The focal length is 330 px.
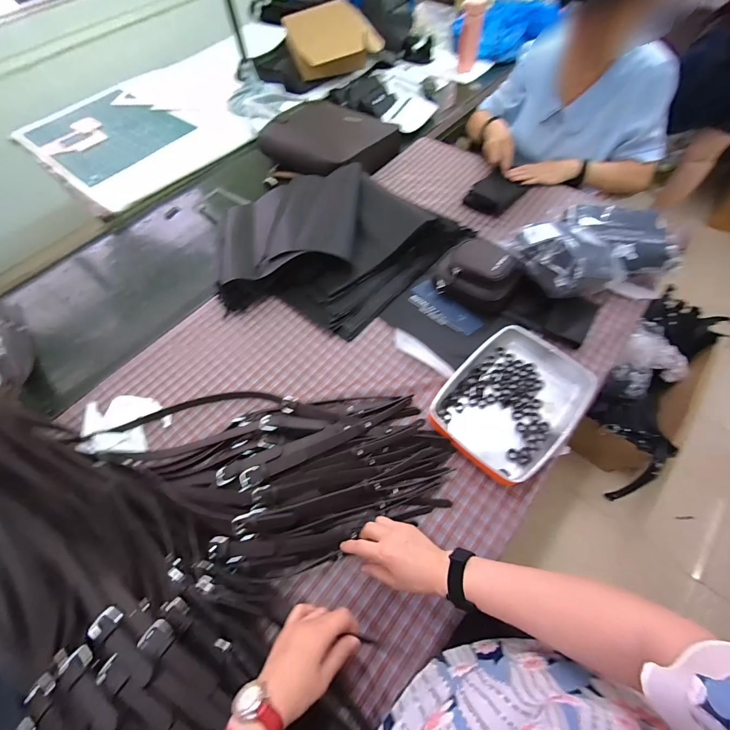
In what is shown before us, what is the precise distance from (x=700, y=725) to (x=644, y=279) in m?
0.75

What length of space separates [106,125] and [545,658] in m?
1.90

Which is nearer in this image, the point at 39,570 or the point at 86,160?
the point at 39,570

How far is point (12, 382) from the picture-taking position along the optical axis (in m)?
0.73

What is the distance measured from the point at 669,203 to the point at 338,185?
5.002 feet

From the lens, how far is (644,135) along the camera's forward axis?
0.85 m

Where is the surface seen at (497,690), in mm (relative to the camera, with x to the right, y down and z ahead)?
(119, 292, 299)

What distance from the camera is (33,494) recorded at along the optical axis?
1.785 feet

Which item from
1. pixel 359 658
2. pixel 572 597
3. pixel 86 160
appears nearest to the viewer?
pixel 572 597

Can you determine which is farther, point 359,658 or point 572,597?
point 359,658

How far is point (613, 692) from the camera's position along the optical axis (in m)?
0.32

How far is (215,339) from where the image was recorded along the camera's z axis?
2.457ft

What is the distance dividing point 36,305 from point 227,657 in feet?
3.27

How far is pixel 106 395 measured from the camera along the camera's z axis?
2.274 ft

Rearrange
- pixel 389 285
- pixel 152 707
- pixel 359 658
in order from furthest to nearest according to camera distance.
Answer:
pixel 389 285, pixel 359 658, pixel 152 707

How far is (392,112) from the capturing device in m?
1.14

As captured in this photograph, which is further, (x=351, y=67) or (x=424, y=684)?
(x=351, y=67)

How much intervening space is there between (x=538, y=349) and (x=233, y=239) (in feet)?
2.46

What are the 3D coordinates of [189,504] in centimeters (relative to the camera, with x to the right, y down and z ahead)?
(-27.6, 22.1, 52.5)

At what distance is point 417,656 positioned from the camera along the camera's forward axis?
1.504 ft

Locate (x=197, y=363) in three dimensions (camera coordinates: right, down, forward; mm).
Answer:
(-362, -3, 722)

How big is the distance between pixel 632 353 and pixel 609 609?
3.962 ft

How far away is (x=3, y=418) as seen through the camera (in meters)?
0.60
